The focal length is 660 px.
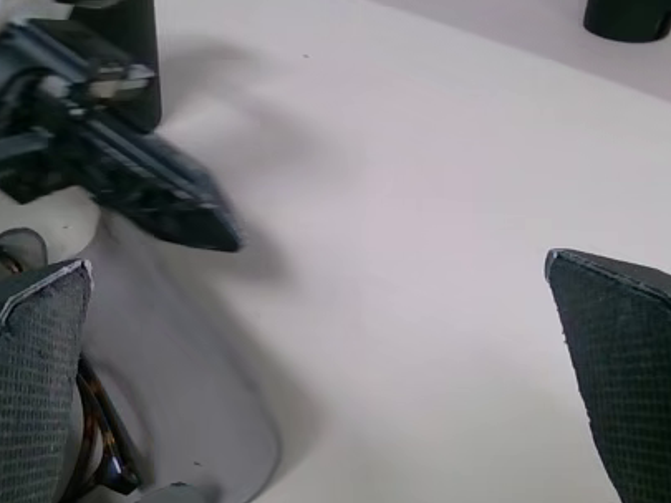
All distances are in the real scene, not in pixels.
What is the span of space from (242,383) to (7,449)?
0.166 meters

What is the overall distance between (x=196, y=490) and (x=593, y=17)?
0.460 metres

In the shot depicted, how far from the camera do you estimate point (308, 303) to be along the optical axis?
26.0 centimetres

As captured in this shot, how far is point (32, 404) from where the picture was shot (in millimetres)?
73

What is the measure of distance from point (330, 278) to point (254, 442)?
82 millimetres

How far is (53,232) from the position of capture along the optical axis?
0.971ft

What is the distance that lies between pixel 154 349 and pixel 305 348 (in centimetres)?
5.7

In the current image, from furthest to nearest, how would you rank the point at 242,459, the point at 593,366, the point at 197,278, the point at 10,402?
the point at 197,278 → the point at 242,459 → the point at 593,366 → the point at 10,402

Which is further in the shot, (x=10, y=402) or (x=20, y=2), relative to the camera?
(x=20, y=2)

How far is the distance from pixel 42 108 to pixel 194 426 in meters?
0.123

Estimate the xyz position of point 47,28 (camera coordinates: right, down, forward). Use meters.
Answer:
(-0.104, -0.081, 0.226)

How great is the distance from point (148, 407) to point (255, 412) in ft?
0.126

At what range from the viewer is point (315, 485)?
0.198 metres

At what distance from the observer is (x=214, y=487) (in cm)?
20.0

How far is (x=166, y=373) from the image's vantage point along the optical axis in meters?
0.235

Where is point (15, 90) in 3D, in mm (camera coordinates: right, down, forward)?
(-112, -57, 216)

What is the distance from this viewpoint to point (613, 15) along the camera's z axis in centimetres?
49.8

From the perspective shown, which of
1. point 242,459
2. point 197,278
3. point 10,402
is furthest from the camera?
point 197,278

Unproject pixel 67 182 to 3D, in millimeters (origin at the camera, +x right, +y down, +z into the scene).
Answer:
(-99, -25, 231)

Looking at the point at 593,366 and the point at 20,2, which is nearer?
the point at 593,366

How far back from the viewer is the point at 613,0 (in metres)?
0.493

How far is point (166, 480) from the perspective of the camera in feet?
0.660
